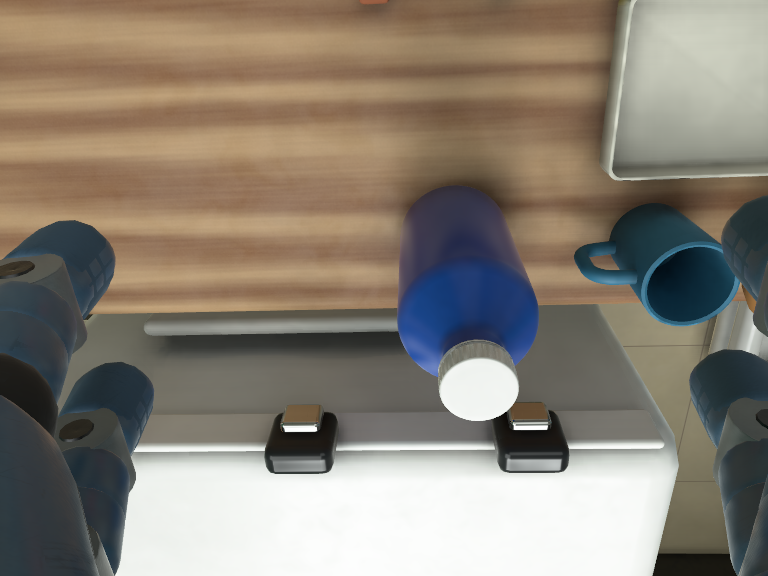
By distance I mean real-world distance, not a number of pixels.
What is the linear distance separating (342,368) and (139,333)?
0.274 metres

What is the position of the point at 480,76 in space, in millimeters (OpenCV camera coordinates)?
(73, -160, 449)

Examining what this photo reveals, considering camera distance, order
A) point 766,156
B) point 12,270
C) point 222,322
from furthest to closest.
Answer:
point 222,322
point 766,156
point 12,270

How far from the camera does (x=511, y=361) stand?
0.316 meters

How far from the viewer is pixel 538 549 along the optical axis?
58.1cm

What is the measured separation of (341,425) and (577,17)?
39.2 centimetres

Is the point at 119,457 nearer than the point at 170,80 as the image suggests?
Yes

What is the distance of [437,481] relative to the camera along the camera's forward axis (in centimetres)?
54.6

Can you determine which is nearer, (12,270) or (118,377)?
(12,270)

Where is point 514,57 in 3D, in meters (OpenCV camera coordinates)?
(0.097, -0.172, 0.442)

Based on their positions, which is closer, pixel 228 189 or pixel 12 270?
pixel 12 270

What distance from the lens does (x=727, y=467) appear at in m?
0.111

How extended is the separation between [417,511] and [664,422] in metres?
0.251

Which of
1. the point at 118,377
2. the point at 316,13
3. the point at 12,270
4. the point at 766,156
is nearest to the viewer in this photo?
the point at 12,270

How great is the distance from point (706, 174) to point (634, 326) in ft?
3.500

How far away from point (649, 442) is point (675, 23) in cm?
33.9

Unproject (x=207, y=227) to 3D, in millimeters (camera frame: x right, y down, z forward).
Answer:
(-153, -53, 515)

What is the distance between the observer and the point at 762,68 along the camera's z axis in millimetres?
435

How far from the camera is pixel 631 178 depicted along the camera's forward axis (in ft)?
1.475

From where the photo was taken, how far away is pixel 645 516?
21.92 inches

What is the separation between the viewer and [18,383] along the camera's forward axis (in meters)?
0.078

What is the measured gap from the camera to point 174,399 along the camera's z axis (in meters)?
0.611

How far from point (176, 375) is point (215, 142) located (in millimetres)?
288
